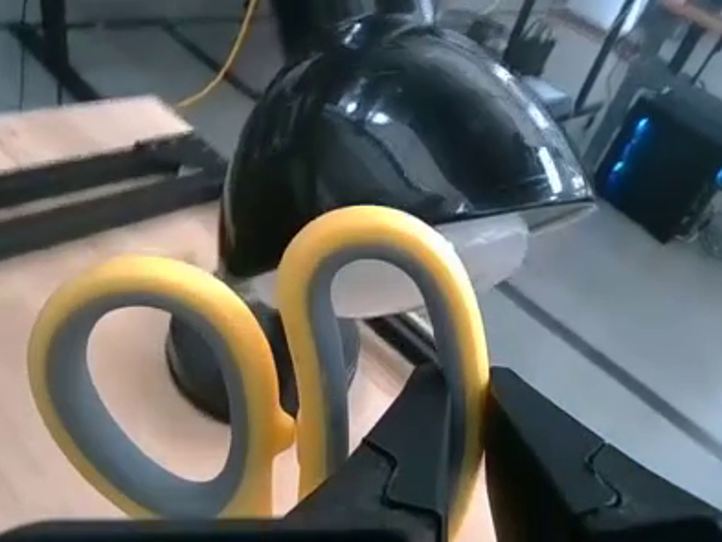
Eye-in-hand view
Which is more close to camera, point (x=711, y=112) or point (x=425, y=397)?
Looking at point (x=711, y=112) and point (x=425, y=397), what sits nearer the lens is point (x=425, y=397).
Is point (x=408, y=480) or is the scissors located at (x=269, y=388) the farther one from the camera?
In this photo, of point (x=408, y=480) and the scissors located at (x=269, y=388), the more distant one is the scissors located at (x=269, y=388).
Determine the distance from the scissors located at (x=269, y=388) to point (x=65, y=45).
Measured point to point, the scissors located at (x=269, y=388) and point (x=65, y=45) are 239 centimeters apart.
What is the depth value of point (x=81, y=35)?
The z-distance from the camera to point (x=81, y=35) is 227 centimeters.
What is the direct line distance between point (x=408, y=480) and point (x=19, y=302)?
The actual distance between point (x=408, y=480) and point (x=19, y=302) is close to 41 centimeters.
Tell me: point (x=19, y=302) or point (x=65, y=45), which is nearer the camera?
Of point (x=19, y=302) and point (x=65, y=45), the one in front from the camera's view is point (x=19, y=302).
